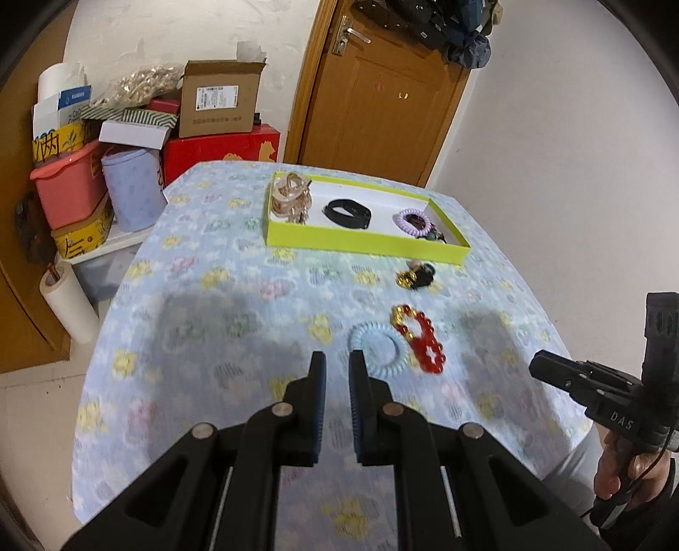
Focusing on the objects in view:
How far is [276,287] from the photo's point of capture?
0.24m

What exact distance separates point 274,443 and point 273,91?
106.6 centimetres

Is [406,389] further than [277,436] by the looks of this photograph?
Yes

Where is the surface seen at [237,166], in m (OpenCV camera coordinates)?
(-0.186, -0.235, 0.428)

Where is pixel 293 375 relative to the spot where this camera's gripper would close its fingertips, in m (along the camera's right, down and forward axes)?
(-0.031, 0.029, 0.056)

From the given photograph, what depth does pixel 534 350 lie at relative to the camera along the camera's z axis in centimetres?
26.8

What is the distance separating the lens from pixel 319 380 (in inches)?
3.77

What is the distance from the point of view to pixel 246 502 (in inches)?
1.67

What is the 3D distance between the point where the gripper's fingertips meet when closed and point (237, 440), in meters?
0.07

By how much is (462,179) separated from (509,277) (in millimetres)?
1208

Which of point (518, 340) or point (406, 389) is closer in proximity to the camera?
point (406, 389)

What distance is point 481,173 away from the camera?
118.2 cm

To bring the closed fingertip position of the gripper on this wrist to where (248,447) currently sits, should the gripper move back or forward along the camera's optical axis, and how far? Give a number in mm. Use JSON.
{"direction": "back", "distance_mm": 70}

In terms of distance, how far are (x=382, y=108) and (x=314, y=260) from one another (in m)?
1.06

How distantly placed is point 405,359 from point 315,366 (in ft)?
0.43

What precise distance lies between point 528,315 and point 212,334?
0.42m

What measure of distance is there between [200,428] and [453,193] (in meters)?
1.66

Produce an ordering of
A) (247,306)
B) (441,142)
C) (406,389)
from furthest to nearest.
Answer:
(441,142) > (247,306) > (406,389)

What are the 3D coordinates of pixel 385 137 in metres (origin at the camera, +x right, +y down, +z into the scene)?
(0.244, -0.746, 1.098)

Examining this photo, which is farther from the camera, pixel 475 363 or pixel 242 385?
pixel 475 363

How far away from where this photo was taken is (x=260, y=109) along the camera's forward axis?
2.565ft

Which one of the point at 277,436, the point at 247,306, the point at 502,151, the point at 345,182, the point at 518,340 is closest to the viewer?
the point at 277,436

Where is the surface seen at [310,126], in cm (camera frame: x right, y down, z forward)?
(-10.3, -66.4, 89.6)

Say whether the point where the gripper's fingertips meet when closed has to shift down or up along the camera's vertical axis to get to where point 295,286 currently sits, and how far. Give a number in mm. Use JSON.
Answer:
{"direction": "up", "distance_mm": 39}

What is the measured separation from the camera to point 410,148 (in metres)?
1.22

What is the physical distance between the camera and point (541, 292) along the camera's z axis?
1004mm

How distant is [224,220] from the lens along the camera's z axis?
0.991 feet
